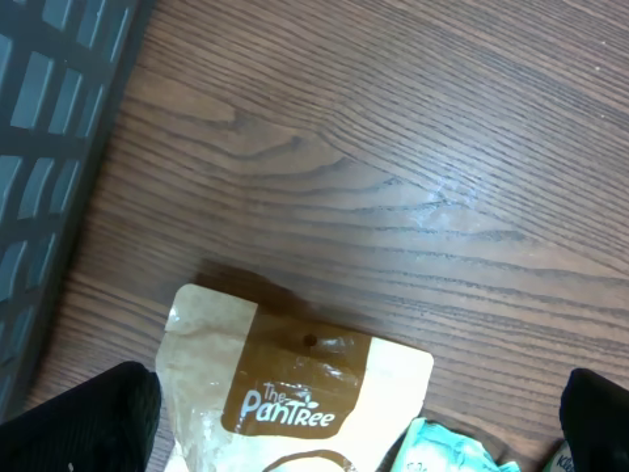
Give the distance from the end effector fingertips to the brown snack pouch at 294,392. I need it in inches. About 5.7 in from the brown snack pouch at 294,392.
